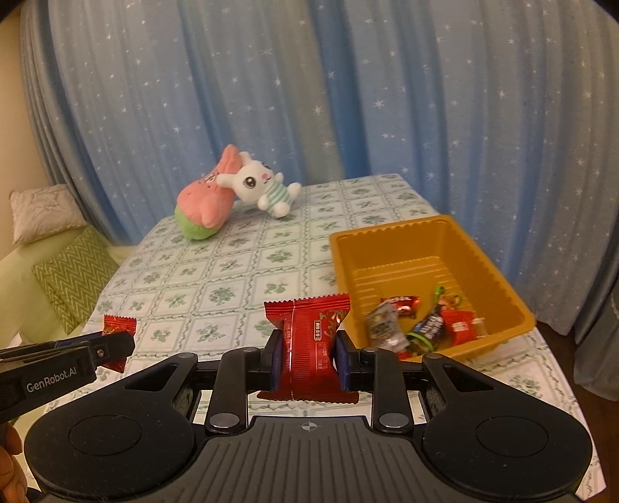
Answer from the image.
Depth-wise, which is further back, point (122,150) or point (222,348)? Reply in plain English.
Farther: point (122,150)
Where along the depth axis is point (354,383), counting from the camera? Reply in plain English.
About 3.7 inches.
Along the viewing direction, how far away is point (231,279)? Reply in plain English.
I'd say 20.6 inches.
Estimate depth: point (286,262). Reply in plain English.
20.9 inches.
Check which of point (99,76) and point (168,373) is farther from the camera. Reply in plain English.
Point (99,76) is the farther one.
Give an estimate of the distance between point (286,262) and point (222,348). Reply in plain English.
Looks like 8.0 inches.
